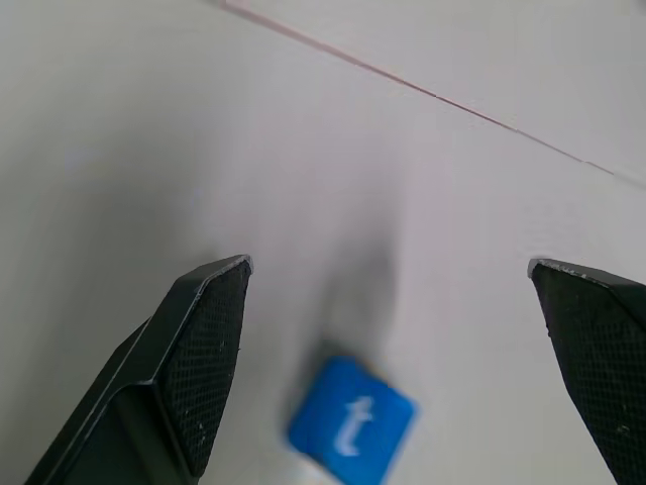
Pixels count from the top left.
> From where this photo was taken, how far away is the point at (x=345, y=382) in cm? Just the number.
12.1
> Okay, how far behind the point at (x=314, y=427) does the point at (x=319, y=192) sit in cm? Just the number.
4.4
> Range to the point at (x=272, y=444) in cm? Just the number.
11.2
> whether the point at (x=524, y=137) is farther from the viewer than the point at (x=612, y=299)
Reply YES or NO.
YES
> What's the length of the vector from the point at (x=319, y=192) to the point at (x=524, y=137) in cm? Just the number.
15.2
> What's the depth of the point at (x=355, y=460) in this frame in cm? Just the number.
11.2
